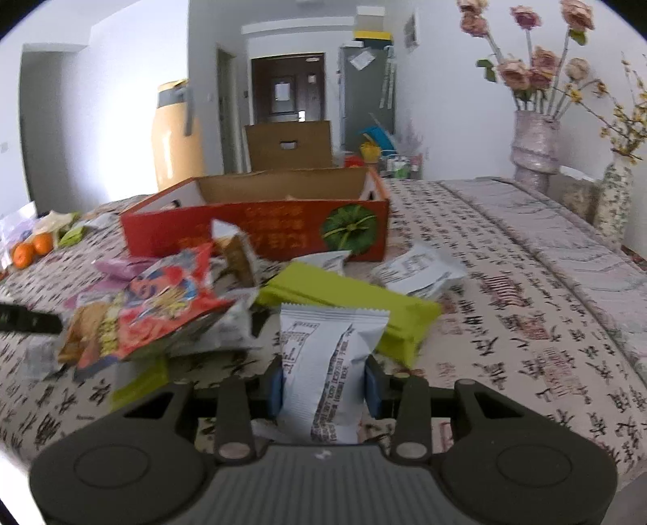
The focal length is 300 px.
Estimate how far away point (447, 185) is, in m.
0.661
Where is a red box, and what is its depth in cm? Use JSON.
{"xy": [290, 212], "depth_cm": 29.2}
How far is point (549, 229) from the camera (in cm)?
41.1
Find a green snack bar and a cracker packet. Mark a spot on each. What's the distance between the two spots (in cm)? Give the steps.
Green snack bar: pixel (302, 283), depth ≈ 22.8 cm
Cracker packet: pixel (232, 241), depth ≈ 24.0 cm
Offset in the image plane ≈ 6.9 cm
Depth offset = 24.0 - 22.8 = 1.2 cm
Distance = √(offset in the image plane² + depth offset²) = √(6.9² + 1.2²) = 7.0 cm
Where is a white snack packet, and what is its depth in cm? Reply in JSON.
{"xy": [423, 272], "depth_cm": 24.2}
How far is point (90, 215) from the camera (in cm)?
54.9
